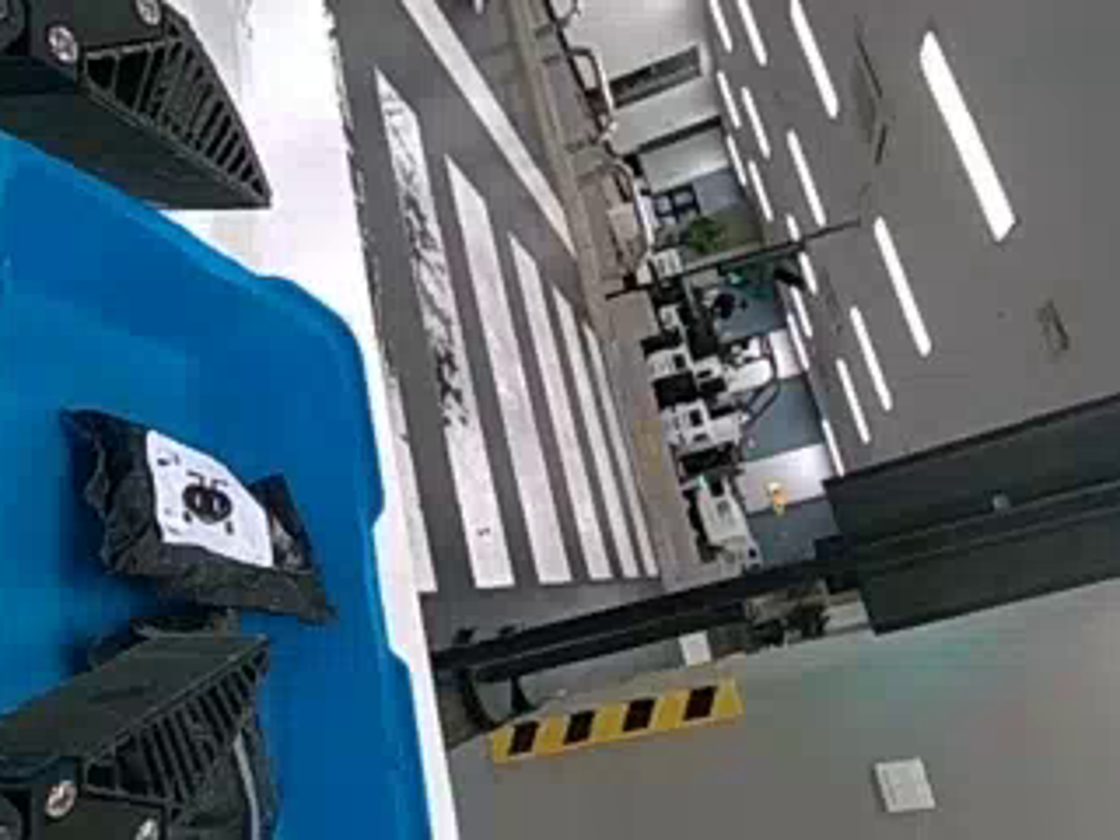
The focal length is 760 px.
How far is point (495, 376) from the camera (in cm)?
358.1
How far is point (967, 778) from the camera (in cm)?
201.6
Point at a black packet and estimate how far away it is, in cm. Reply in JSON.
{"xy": [208, 533], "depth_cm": 32.9}
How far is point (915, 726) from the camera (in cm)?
207.9
